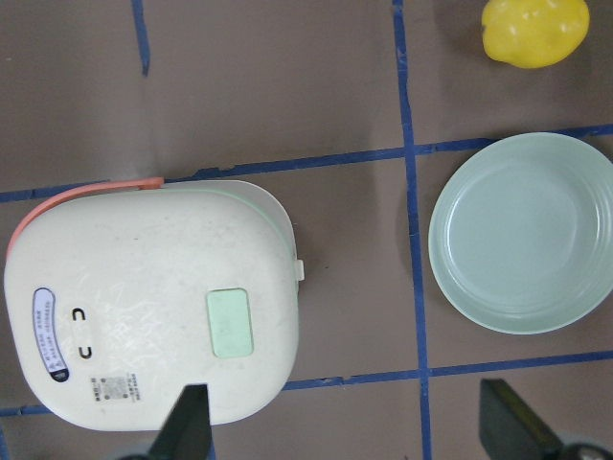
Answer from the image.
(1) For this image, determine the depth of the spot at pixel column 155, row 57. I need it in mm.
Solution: 425 millimetres
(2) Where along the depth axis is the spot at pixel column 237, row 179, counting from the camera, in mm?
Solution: 447 millimetres
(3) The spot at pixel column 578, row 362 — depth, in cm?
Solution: 48.1 centimetres
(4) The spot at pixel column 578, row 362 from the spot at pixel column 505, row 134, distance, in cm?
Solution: 26.4 centimetres
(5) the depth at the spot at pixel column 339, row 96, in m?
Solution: 0.430 metres
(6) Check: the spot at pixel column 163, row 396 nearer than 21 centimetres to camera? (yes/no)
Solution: no
